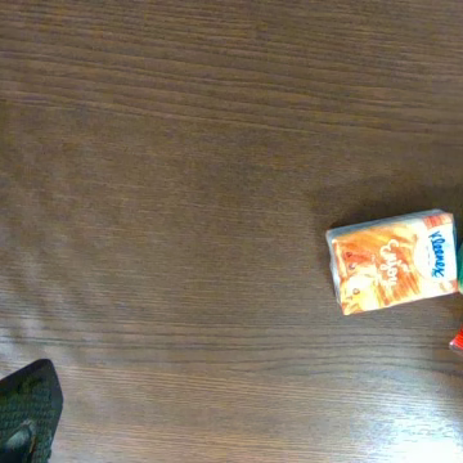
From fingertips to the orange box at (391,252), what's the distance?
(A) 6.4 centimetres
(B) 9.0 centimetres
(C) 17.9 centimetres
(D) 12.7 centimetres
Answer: C
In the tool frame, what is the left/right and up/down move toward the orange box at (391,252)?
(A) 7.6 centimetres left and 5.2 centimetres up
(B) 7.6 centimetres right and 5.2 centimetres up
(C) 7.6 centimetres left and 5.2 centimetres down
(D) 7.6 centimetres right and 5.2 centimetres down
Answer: D
